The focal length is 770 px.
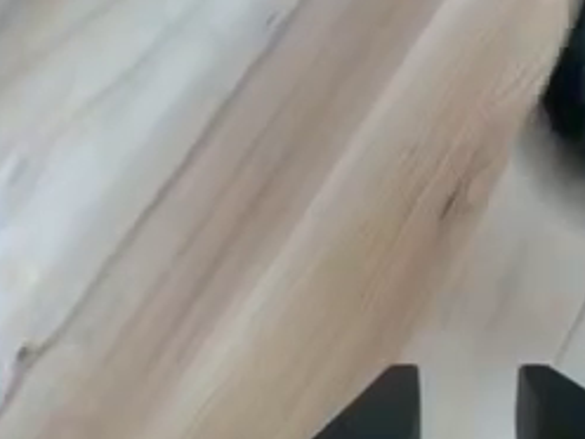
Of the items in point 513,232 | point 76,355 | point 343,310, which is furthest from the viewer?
point 513,232

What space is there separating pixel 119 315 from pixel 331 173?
6.7 cm

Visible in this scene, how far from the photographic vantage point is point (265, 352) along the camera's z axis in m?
0.194

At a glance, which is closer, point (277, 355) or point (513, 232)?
point (277, 355)

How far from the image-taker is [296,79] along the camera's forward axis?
21.4 cm

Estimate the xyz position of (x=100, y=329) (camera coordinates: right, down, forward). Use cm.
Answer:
(-4.4, 2.6, 18.5)

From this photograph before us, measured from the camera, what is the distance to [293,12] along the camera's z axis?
0.718 ft

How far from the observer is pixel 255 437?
0.189 m

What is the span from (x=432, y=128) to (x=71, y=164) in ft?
0.325

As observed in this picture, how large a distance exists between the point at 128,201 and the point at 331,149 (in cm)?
5.6

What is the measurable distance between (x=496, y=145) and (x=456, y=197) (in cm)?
2.3

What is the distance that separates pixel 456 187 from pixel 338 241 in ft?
0.136

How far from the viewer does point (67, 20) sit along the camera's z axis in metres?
0.200

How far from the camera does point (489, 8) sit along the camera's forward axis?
0.240m

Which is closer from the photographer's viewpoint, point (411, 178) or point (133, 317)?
point (133, 317)

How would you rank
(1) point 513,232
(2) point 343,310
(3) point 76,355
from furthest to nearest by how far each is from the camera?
(1) point 513,232, (2) point 343,310, (3) point 76,355

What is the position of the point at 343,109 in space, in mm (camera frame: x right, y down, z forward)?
(15, -30, 217)

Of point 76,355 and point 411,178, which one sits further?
point 411,178

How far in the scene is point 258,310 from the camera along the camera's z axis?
19.7 centimetres

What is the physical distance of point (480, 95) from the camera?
231 mm

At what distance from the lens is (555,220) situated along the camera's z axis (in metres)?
0.229

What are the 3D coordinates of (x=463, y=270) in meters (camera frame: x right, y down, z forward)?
(0.050, 0.015, 0.216)

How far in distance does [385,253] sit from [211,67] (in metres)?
0.067
